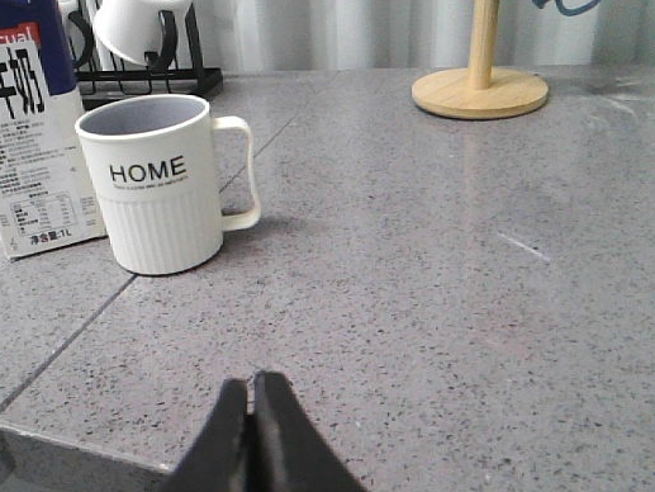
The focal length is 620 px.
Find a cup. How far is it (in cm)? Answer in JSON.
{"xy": [146, 145], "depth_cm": 35.0}
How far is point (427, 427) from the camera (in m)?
0.267
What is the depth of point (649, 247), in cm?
36.6
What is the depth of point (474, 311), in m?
0.333
